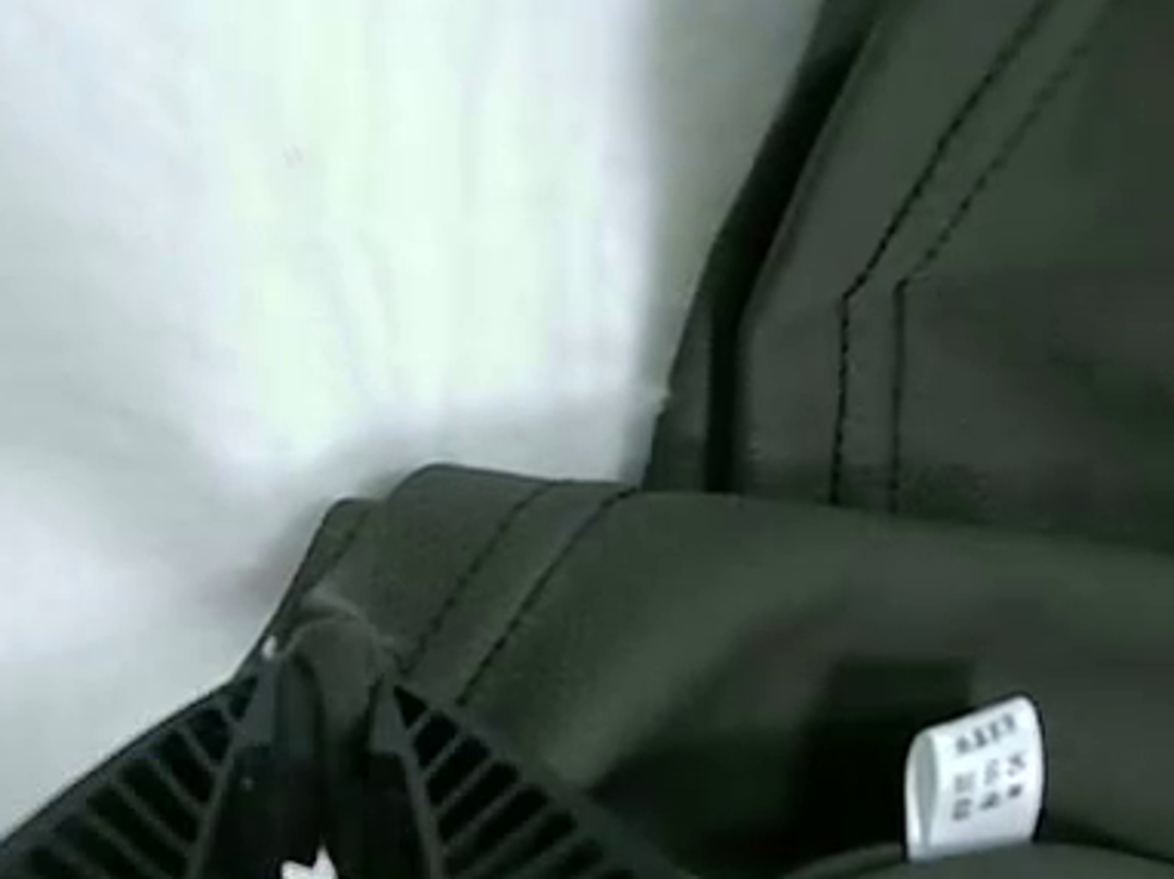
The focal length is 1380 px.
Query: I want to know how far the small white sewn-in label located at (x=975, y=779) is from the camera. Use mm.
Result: 147 mm
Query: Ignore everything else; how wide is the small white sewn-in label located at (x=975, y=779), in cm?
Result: 1.5 cm
